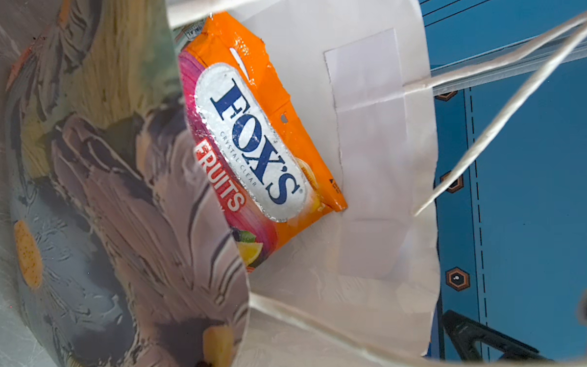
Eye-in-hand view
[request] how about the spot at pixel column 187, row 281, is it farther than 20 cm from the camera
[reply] no
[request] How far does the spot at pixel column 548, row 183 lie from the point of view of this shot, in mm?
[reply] Maybe 818 mm.
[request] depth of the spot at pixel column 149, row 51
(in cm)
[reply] 6.5 cm, roughly.
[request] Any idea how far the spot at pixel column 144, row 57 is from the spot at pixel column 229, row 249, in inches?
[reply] Just about 1.7 in.
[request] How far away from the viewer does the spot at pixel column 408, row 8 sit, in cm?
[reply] Close to 15.0 cm.
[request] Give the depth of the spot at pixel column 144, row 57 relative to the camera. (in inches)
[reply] The depth is 2.6 in.
